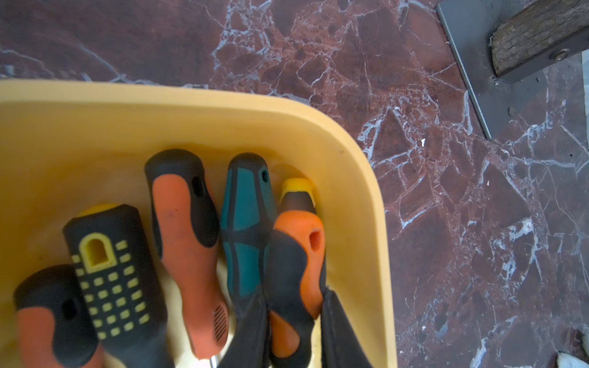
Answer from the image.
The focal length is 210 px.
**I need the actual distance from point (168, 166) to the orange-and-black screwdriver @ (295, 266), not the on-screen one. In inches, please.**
2.8 in

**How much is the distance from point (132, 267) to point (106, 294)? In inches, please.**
0.5 in

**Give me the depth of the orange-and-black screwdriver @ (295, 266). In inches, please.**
3.0 in

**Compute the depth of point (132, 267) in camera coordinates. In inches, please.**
3.7 in

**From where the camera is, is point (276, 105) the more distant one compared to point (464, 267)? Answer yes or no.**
no

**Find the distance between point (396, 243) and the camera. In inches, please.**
7.2 in

